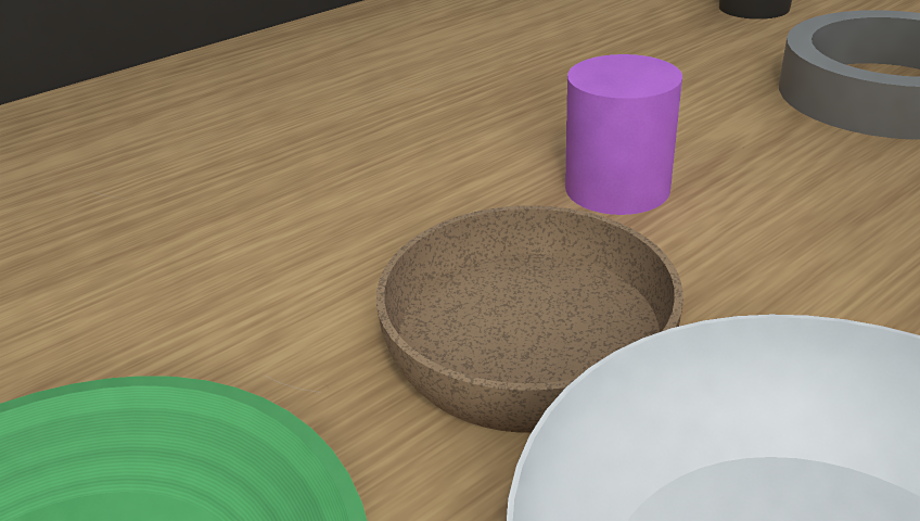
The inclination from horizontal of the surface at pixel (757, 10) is 87°.
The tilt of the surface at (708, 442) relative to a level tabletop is 38°.
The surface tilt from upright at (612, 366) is 3°.
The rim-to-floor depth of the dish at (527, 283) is 1.7 cm.
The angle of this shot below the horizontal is 35°.
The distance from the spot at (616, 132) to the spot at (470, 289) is 8.1 cm.
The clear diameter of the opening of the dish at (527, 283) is 8.6 cm.
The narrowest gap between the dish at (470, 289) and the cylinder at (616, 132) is 3.5 cm.
